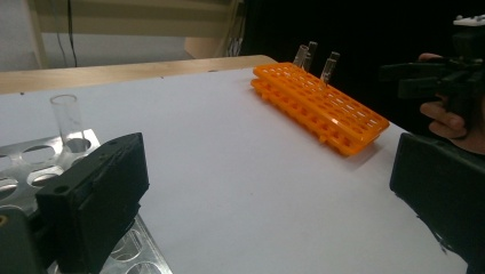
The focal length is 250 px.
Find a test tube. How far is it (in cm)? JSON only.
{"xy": [64, 103], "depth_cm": 16.4}
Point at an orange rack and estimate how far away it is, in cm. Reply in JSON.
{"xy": [346, 125], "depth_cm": 38.8}
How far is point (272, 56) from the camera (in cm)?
149.4
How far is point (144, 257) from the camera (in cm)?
20.4
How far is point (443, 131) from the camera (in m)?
0.359
